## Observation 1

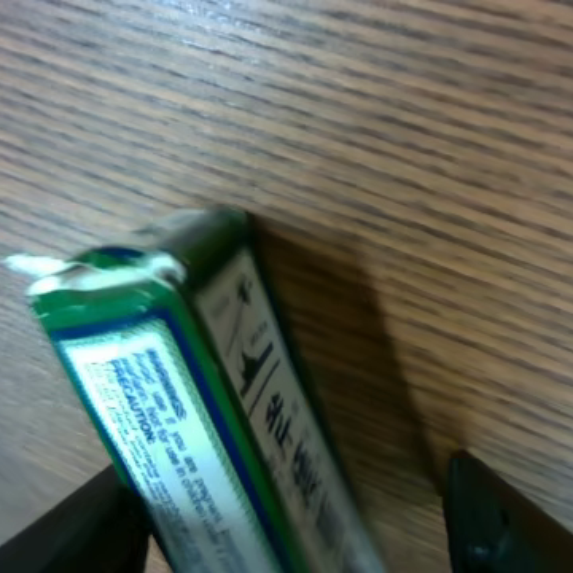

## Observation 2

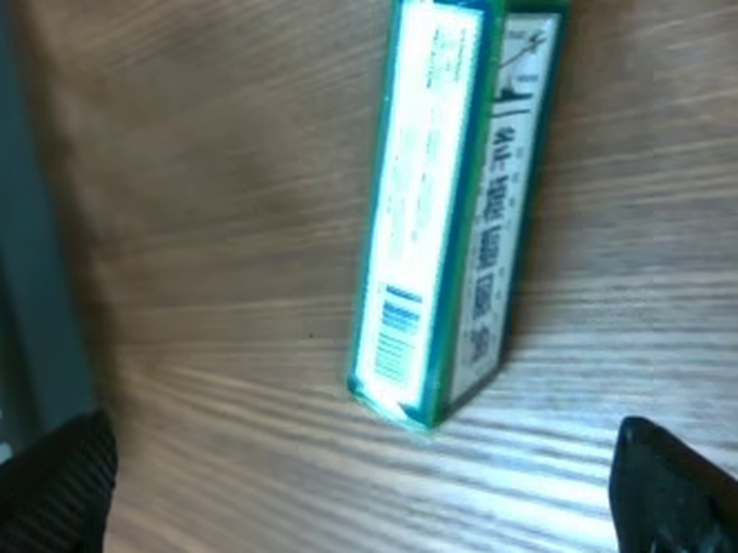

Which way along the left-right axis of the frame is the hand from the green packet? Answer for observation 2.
left

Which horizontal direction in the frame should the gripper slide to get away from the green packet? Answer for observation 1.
right

